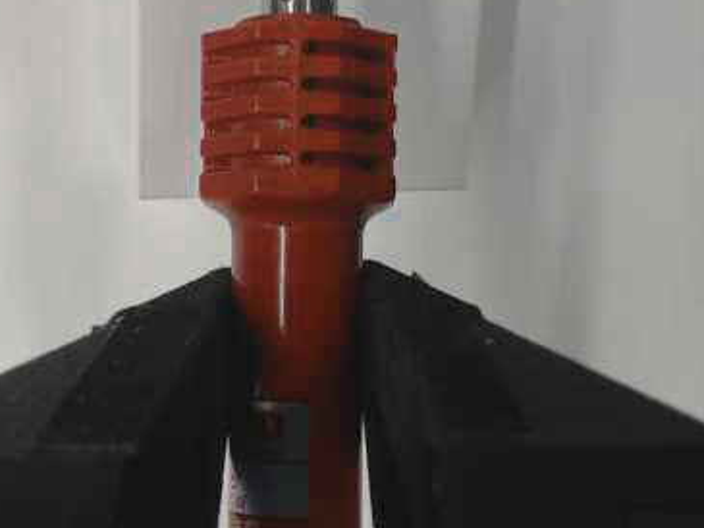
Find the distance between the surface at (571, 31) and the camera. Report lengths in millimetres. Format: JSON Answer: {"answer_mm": 227}
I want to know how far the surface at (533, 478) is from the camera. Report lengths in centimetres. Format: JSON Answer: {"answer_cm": 8.3}
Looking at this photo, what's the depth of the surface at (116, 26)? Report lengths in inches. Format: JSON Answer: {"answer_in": 8.1}
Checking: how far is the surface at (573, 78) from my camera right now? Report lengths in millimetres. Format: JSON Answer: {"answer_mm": 230}
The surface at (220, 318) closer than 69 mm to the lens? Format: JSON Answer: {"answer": false}
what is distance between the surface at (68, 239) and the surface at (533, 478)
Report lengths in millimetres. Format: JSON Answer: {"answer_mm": 147}
